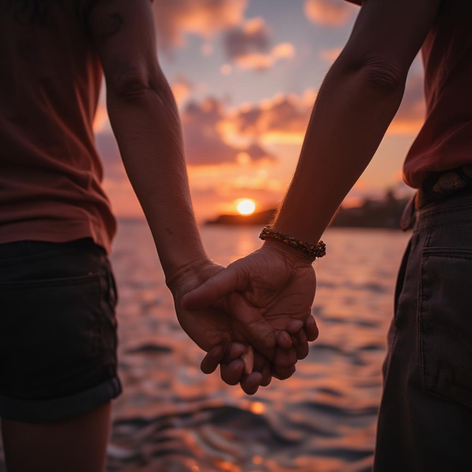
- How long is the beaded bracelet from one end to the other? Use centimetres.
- 7.3 cm
